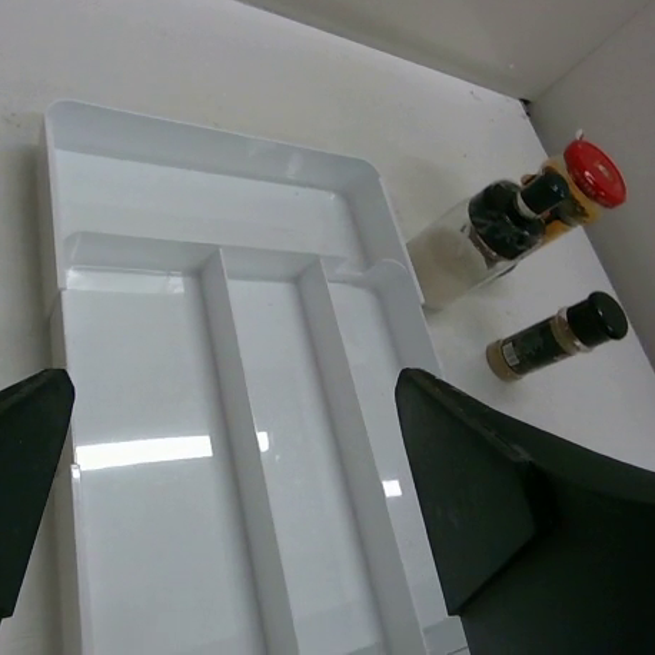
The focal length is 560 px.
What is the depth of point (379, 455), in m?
0.389
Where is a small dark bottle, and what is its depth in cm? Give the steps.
Location: (592, 322)
Opposite edges: (547, 319), (565, 356)
Size in pixels = √((565 - 547)² + (356 - 319)²) = 41 px
Physical size ≈ 3.3 cm
Distance = focal length × physical size / size in pixels = 560 × 3.3 / 41 = 45.1 cm
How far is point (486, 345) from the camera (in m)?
0.504
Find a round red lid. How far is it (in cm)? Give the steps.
Location: (595, 175)
Opposite edges: (568, 147), (623, 201)
Size in pixels = √((623 - 568)² + (201 - 147)²) = 77 px
Physical size ≈ 6.3 cm
Distance = focal length × physical size / size in pixels = 560 × 6.3 / 77 = 45.8 cm
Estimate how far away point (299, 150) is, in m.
0.435
